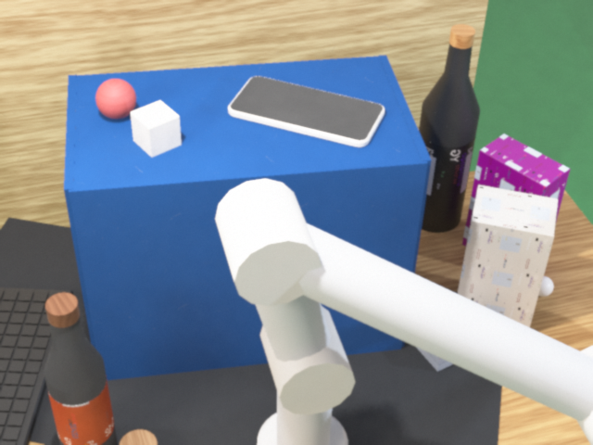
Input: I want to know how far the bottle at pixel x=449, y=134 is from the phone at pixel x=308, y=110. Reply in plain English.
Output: Straight line: 268 mm.
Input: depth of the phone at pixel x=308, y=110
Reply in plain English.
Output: Its depth is about 1042 mm.
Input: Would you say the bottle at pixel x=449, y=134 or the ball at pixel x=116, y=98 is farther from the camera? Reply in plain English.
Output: The bottle is further away.
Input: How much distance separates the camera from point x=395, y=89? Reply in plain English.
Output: I'd estimate 1092 mm.
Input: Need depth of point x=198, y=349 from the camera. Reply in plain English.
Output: 1124 mm, roughly.
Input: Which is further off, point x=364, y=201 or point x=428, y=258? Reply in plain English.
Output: point x=428, y=258
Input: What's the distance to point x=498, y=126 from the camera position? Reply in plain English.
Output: It's roughly 2932 mm from the lens.
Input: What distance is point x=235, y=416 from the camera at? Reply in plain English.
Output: Estimated at 1100 mm.
